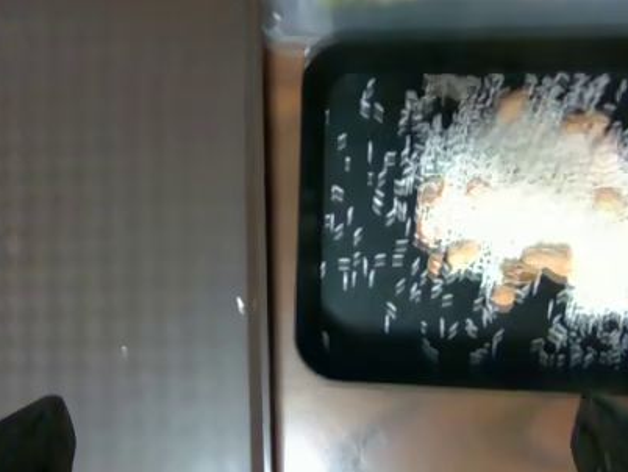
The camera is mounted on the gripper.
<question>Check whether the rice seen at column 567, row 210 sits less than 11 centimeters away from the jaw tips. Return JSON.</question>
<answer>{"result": false}</answer>
